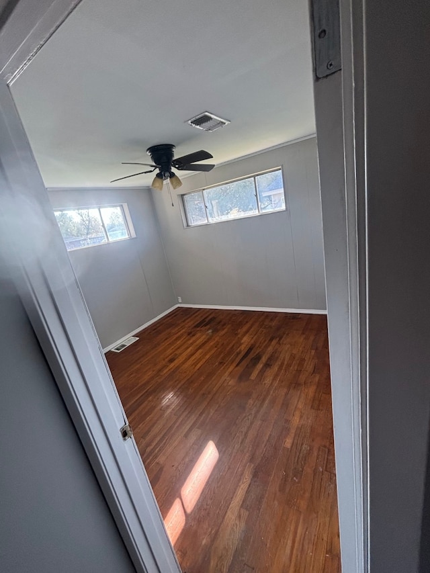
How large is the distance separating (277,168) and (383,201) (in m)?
3.69

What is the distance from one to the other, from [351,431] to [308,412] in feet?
5.54

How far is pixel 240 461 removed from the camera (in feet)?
5.71

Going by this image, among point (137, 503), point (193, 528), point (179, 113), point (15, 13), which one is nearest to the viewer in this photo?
point (15, 13)

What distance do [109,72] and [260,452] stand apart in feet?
8.70

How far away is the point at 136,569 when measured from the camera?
0.98 meters

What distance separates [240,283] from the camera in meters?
4.37

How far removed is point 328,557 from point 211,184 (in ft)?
14.3

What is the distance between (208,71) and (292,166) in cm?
238

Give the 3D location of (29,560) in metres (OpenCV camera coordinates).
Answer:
(-0.53, 0.78, 0.66)

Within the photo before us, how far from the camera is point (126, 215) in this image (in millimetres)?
4340

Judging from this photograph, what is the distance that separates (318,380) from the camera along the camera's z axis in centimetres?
239

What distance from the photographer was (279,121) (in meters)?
2.38

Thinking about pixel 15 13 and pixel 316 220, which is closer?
pixel 15 13

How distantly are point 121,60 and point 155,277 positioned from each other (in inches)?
153

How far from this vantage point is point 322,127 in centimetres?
43

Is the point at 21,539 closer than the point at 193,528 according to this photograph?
Yes

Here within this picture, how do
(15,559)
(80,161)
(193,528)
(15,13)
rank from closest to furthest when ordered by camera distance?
(15,13) < (15,559) < (193,528) < (80,161)

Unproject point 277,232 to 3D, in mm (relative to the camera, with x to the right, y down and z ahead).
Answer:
(1019, -882, 3752)

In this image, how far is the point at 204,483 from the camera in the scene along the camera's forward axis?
1.63 m

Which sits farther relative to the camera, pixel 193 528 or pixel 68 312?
pixel 193 528

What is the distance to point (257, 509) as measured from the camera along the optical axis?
1438 mm

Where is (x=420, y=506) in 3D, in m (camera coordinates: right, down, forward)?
(0.37, 0.39, 0.41)
